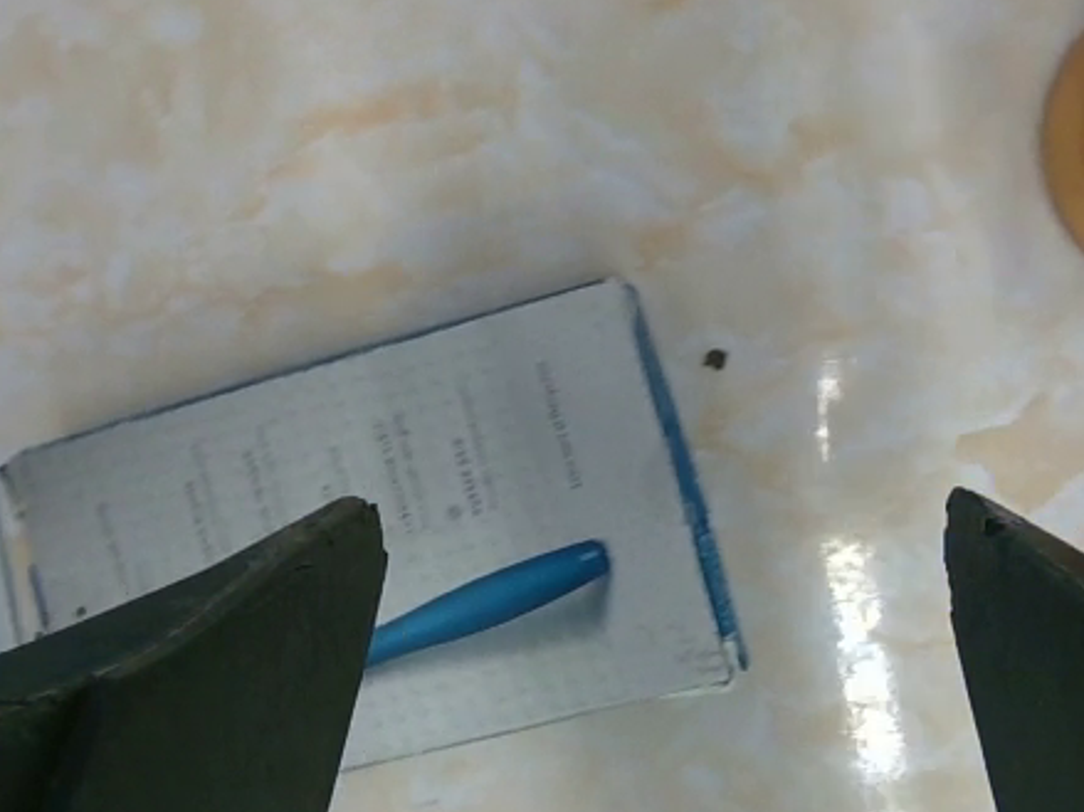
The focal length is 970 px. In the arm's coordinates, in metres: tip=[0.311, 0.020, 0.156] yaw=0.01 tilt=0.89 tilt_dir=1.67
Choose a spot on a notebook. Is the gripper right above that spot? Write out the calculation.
Notebook: at (455, 450)
Going straight down, the gripper lands at: (717, 466)
Error right in the picture ≈ -0.068 m
Error up in the picture ≈ 0.007 m
Picture right, in the arm's axes = (cos(yaw), sin(yaw)) = (cos(0.01), sin(0.01)) = (1.000, 0.010)
Picture up, in the arm's axes = (-sin(yaw), cos(yaw)) = (-0.010, 1.000)
Move = error right * picture right + error up * picture up = -0.068 * (1.000, 0.010) + 0.007 * (-0.010, 1.000) = (-0.068, 0.006) m
Target = tip + move = (0.311, 0.020) + (-0.068, 0.006) = (0.243, 0.026) m
Distance to move = sqrt((-0.068)^2 + 0.006^2) = 0.068 m
Lined up (within 0.02 m)? 0.068 >= 0.02, so no
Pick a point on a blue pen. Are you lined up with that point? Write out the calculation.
Blue pen: at (480, 598)
Going straight down, the gripper lands at: (717, 466)
Error right in the picture ≈ -0.062 m
Error up in the picture ≈ -0.033 m
Picture right, in the arm's axes = (cos(yaw), sin(yaw)) = (cos(0.01), sin(0.01)) = (1.000, 0.010)
Picture up, in the arm's axes = (-sin(yaw), cos(yaw)) = (-0.010, 1.000)
Move = error right * picture right + error up * picture up = -0.062 * (1.000, 0.010) + (-0.033) * (-0.010, 1.000) = (-0.062, -0.034) m
Target = tip + move = (0.311, 0.020) + (-0.062, -0.034) = (0.249, -0.014) m
Distance to move = sqrt((-0.062)^2 + (-0.034)^2) = 0.071 m
Lined up (within 0.02 m)? 0.071 >= 0.02, so no
